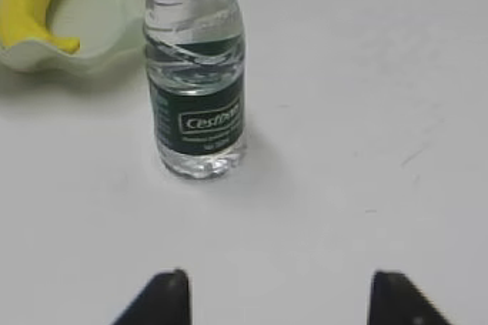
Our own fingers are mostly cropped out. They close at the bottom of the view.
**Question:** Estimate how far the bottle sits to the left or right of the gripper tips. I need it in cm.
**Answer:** left by 4.0

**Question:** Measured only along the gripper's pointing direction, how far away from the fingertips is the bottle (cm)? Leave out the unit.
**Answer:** 26.3

